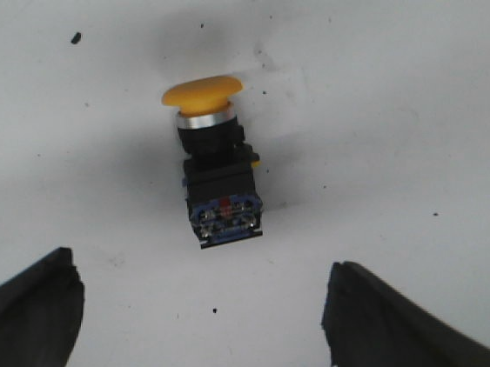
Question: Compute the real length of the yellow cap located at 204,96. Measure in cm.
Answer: 3.6

